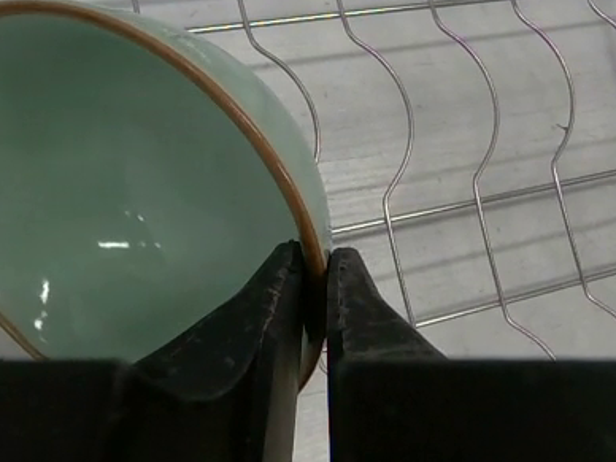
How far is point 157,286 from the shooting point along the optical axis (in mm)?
190

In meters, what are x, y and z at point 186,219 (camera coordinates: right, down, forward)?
(-0.035, -0.003, 0.185)

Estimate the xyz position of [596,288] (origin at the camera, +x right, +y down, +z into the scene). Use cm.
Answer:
(14.3, 2.8, 30.4)

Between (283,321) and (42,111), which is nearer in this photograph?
(283,321)

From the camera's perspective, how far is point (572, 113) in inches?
12.09

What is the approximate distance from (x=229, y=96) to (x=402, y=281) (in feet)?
0.56

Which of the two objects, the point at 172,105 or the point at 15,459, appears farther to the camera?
the point at 172,105

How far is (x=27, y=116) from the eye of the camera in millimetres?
171

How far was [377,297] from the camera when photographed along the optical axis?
0.11 m

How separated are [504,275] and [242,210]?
0.17 m

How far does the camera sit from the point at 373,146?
0.29 metres

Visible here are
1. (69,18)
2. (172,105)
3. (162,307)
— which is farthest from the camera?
(162,307)

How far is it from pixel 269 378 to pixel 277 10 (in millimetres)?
231

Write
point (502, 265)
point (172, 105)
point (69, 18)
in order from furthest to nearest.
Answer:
point (502, 265), point (172, 105), point (69, 18)

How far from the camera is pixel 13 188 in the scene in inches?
7.10

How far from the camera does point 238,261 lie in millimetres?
180

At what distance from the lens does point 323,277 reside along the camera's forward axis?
0.13m

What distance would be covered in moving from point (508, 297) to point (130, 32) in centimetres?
22.2

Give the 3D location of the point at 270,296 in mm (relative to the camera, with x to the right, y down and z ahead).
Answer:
(-6, 11, 109)

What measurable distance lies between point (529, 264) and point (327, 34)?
0.480 feet

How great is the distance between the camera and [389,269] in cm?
28.3

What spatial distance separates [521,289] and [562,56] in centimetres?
12.3

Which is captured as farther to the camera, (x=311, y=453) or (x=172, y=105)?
(x=311, y=453)
